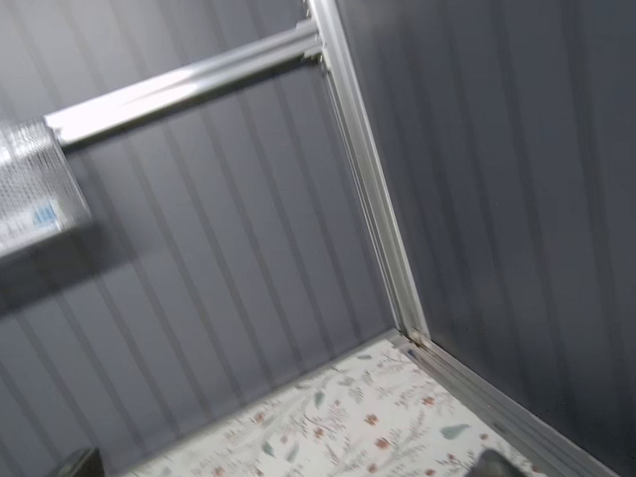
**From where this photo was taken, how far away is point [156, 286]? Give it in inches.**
21.3 inches.

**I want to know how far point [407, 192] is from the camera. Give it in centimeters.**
54.1 centimeters.

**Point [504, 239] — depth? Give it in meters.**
0.392 meters.

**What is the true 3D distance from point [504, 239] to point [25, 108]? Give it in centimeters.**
57.6 centimeters.

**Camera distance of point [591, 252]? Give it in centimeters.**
30.8 centimeters.

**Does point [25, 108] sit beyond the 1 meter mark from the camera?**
No.

